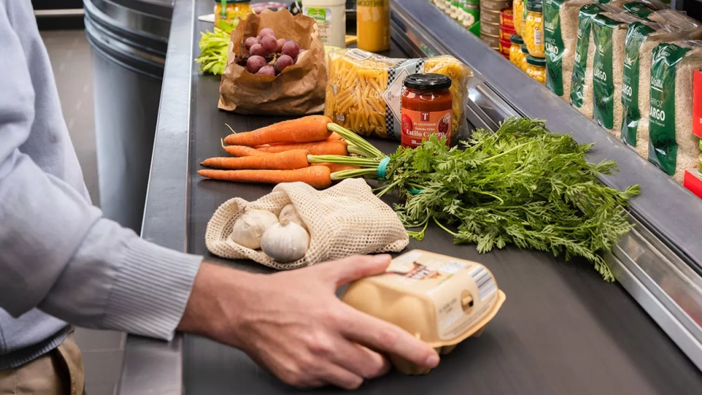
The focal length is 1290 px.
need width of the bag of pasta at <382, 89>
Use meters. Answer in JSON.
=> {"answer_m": 0.121}
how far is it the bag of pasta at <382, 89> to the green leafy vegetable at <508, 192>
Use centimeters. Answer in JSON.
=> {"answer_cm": 39.6}
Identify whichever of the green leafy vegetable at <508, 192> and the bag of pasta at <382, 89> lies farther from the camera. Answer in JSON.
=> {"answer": "bag of pasta"}
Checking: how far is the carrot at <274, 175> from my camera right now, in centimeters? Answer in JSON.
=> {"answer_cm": 176.0}
